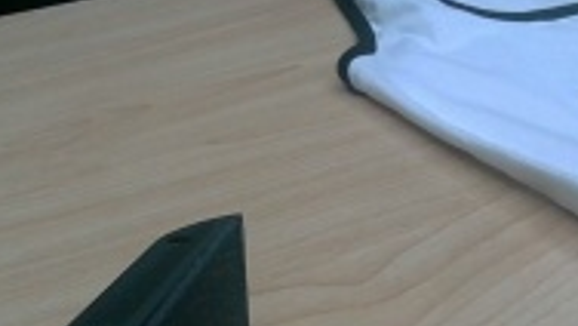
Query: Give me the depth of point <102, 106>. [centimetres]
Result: 33.0 cm.
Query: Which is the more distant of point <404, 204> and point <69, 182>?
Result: Point <69, 182>.
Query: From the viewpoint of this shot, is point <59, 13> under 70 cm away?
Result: Yes.
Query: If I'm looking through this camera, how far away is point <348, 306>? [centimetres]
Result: 18.4 cm.
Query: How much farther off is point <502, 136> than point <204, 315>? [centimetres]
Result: 14.9 cm.
